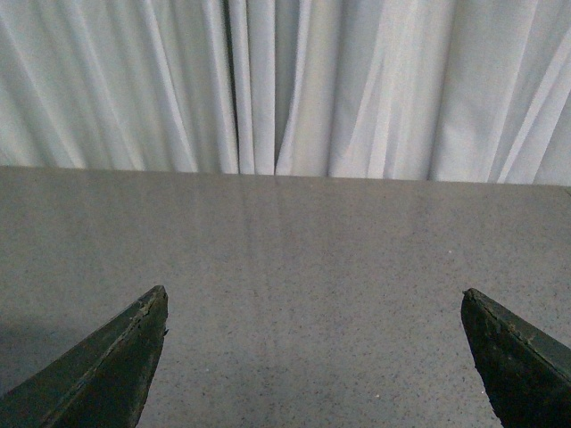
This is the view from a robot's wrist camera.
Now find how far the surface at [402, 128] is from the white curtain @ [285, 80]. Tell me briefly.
My estimate is 21 centimetres.
